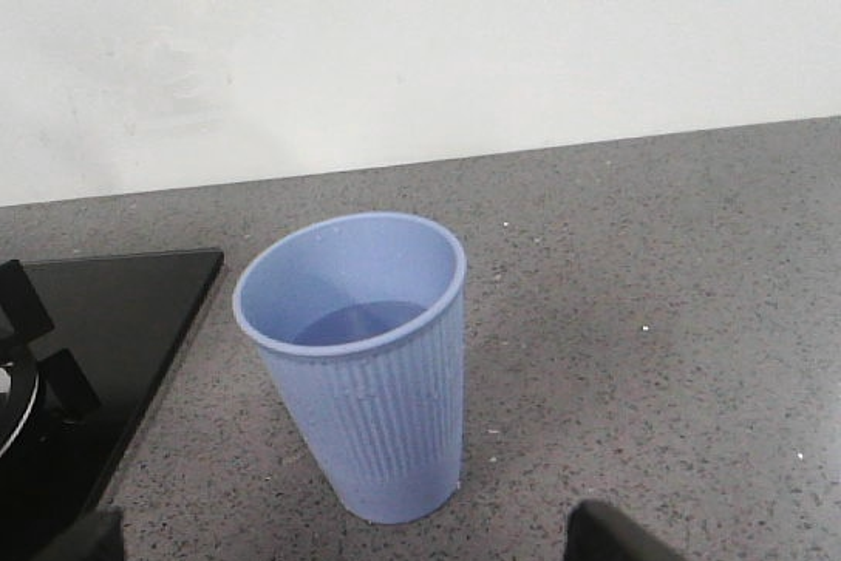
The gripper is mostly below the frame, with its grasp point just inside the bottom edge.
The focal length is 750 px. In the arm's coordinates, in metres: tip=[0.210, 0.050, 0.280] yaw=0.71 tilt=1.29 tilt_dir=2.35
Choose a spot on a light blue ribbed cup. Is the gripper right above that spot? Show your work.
Light blue ribbed cup: at (348, 308)
Where the gripper would land: below the image
Error right in the image: about -0.017 m
Error up in the image: about 0.185 m
Image right, in the arm's axes = (cos(yaw), sin(yaw)) = (cos(0.71), sin(0.71)) = (0.758, 0.652)
Image up, in the arm's axes = (-sin(yaw), cos(yaw)) = (-0.652, 0.758)
Move = error right * image right + error up * image up = -0.017 * (0.758, 0.652) + 0.185 * (-0.652, 0.758) = (-0.134, 0.129) m
Goal = tip + move = (0.210, 0.050) + (-0.134, 0.129) = (0.076, 0.179) m
Length of the move = sqrt((-0.134)^2 + 0.129^2) = 0.186 m
Lined up (within 0.02 m)? 0.186 >= 0.02, so no
